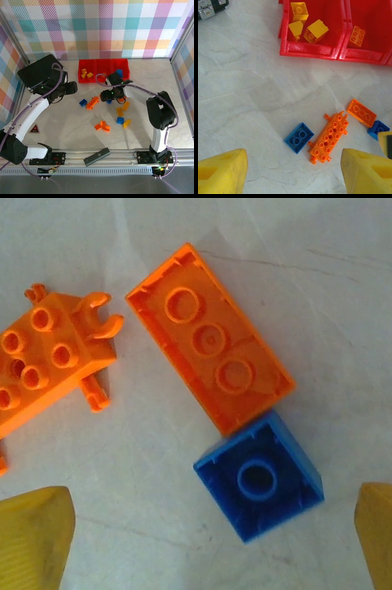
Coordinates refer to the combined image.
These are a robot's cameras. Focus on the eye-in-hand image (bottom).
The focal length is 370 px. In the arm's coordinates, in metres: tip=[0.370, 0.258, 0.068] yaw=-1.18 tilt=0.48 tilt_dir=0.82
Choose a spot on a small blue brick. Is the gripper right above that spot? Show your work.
Small blue brick: at (259, 475)
Spot straight below the gripper: (233, 468)
Gap right in the image ≈ 0.007 m
Gap up in the image ≈ -0.003 m
Image right, in the arm's axes = (cos(yaw), sin(yaw)) = (cos(-1.18), sin(-1.18)) = (0.381, -0.925)
Image up, in the arm's axes = (-sin(yaw), cos(yaw)) = (0.925, 0.381)
Move = gap right * image right + gap up * image up = 0.007 * (0.381, -0.925) + (-0.003) * (0.925, 0.381) = (0.000, -0.008) m
Target = tip + move = (0.370, 0.258) + (0.000, -0.008) = (0.370, 0.250) m
Length of the move = sqrt(0.000^2 + (-0.008)^2) = 0.008 m
Lined up (within 0.02 m)? 0.008 < 0.02, so yes
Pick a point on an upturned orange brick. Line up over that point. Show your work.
Upturned orange brick: at (210, 363)
Spot straight below the gripper: (233, 468)
Gap right in the image ≈ -0.010 m
Gap up in the image ≈ 0.036 m
Image right, in the arm's axes = (cos(yaw), sin(yaw)) = (cos(-1.18), sin(-1.18)) = (0.381, -0.925)
Image up, in the arm's axes = (-sin(yaw), cos(yaw)) = (0.925, 0.381)
Move = gap right * image right + gap up * image up = -0.010 * (0.381, -0.925) + 0.036 * (0.925, 0.381) = (0.029, 0.023) m
Target = tip + move = (0.370, 0.258) + (0.029, 0.023) = (0.399, 0.281) m
Length of the move = sqrt(0.029^2 + 0.023^2) = 0.037 m
Already lined up (within 0.02 m)? 0.037 >= 0.02, so no
